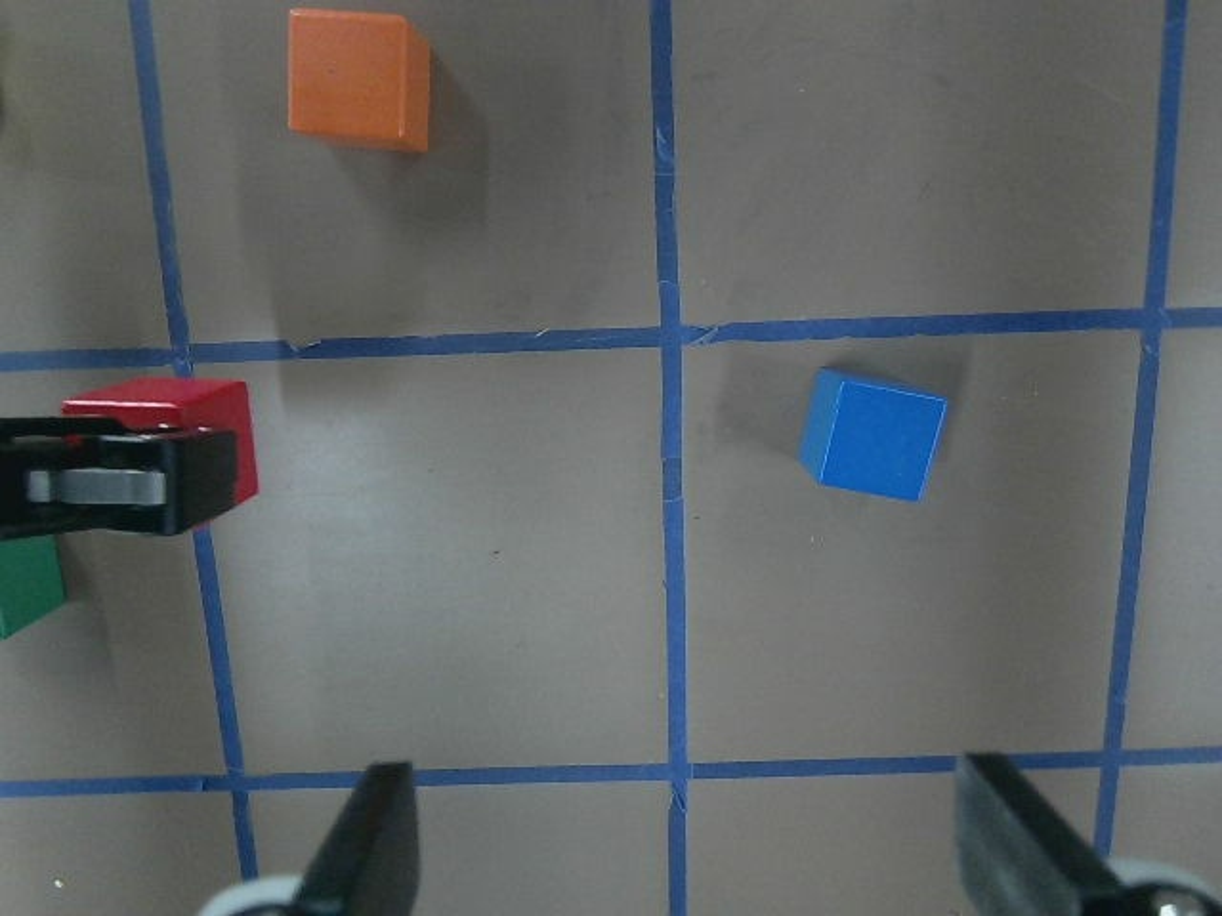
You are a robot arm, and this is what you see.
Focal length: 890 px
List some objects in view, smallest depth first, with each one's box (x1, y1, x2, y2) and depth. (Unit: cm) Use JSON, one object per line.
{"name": "orange cube", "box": [288, 10, 430, 153], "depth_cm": 36.8}
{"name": "blue cube", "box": [800, 368, 947, 502], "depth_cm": 39.7}

